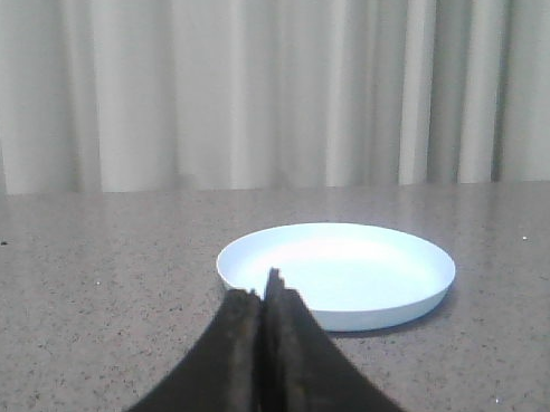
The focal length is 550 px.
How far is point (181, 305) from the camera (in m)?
0.407
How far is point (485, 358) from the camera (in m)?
0.327
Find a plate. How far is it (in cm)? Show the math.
Location: (361, 277)
Edge pixels: (221, 276), (453, 276)
Apparent size = 453 - 221 = 232 px
Physical size ≈ 17.5 cm
Distance = focal length × physical size / apparent size = 550 × 17.5 / 232 = 41.5 cm
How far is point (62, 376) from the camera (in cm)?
31.8
